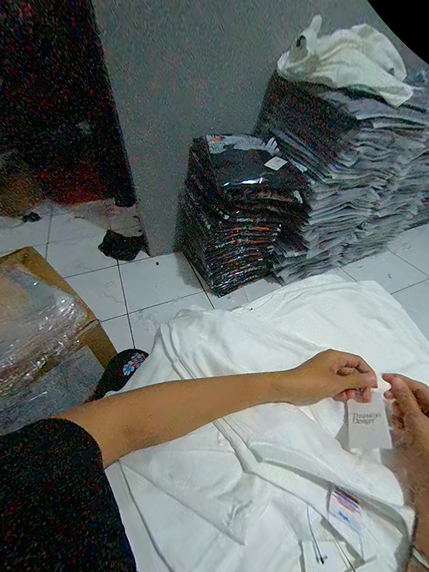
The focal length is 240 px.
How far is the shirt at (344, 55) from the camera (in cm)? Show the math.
Edge pixels: (278, 58), (413, 92)
Physical size ≈ 37.7 cm
Size in pixels = sqrt((413 - 278)^2 + (92 - 58)^2) = 139 px
Depth = focal length * physical size / size in pixels = 240 * 37.7 / 139 = 65.1 cm
